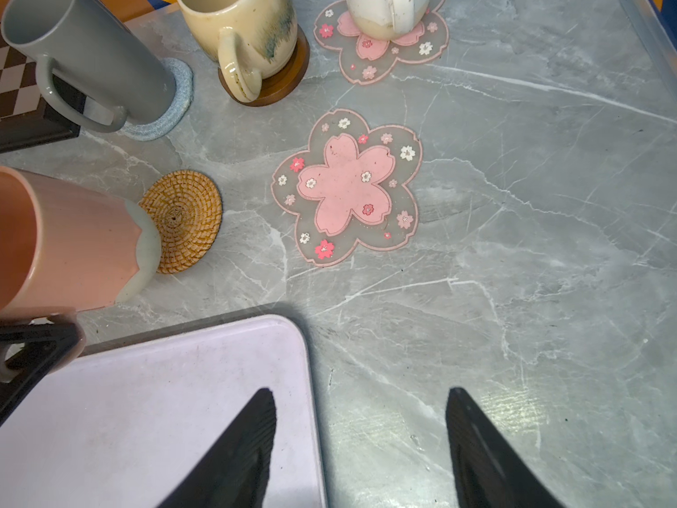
The grey cup at (64, 34) and the rattan coaster at (181, 201) differ in distance from the gripper's fingertips, and the closer object is the rattan coaster.
The rattan coaster at (181, 201), compared to the pink flower coaster at (339, 182), appears on the left side in the image.
In image terms, the vertical direction the grey cup at (64, 34) must move to reach the pink flower coaster at (339, 182) is down.
